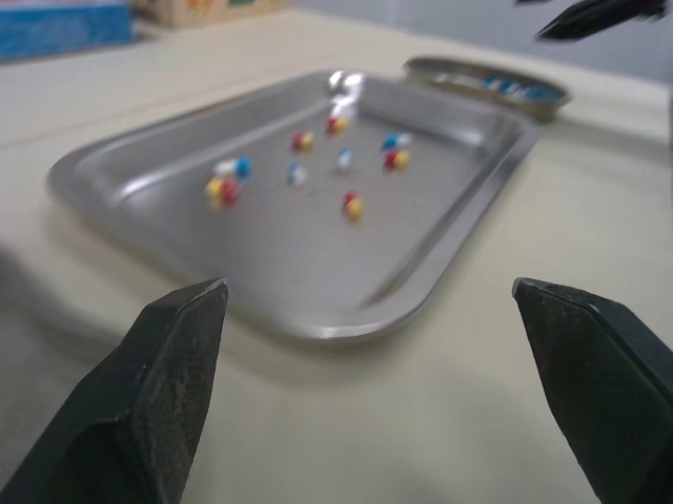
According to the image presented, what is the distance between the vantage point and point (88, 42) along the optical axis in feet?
1.530

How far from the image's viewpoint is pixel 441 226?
23.8 centimetres

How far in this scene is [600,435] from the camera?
0.070 meters

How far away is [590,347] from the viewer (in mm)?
73

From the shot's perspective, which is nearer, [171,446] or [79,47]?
[171,446]

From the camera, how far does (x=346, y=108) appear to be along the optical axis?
0.396m

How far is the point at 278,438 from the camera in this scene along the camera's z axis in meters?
0.131

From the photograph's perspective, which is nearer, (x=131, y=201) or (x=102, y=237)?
(x=102, y=237)

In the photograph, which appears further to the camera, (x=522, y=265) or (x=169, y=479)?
(x=522, y=265)

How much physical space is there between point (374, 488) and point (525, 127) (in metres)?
0.295

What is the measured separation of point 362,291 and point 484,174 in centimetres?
15.7

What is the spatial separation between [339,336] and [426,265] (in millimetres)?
54

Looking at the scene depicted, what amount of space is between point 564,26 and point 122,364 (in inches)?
15.95

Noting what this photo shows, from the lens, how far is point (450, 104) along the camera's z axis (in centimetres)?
36.5

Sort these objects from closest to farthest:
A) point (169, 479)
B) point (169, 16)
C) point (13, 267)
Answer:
point (169, 479)
point (13, 267)
point (169, 16)

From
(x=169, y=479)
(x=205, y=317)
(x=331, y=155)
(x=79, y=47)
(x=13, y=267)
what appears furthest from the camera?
(x=79, y=47)

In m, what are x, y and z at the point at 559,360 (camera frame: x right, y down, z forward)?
(0.044, 0.021, 0.083)

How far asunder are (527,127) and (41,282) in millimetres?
332

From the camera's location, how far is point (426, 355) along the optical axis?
6.34 inches

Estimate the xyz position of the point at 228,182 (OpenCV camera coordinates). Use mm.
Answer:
(-67, -43, 250)

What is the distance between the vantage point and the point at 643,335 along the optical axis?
6.7 centimetres

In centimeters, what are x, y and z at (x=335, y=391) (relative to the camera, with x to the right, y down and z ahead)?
(-0.1, 4.9, 14.6)

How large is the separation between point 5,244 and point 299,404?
0.543 ft
